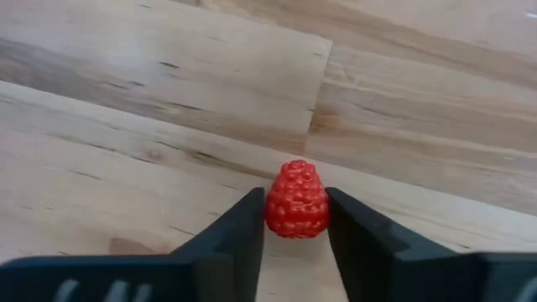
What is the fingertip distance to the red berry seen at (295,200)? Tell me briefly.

The distance from the fingertips to the red berry seen at (295,200) is 2 cm.

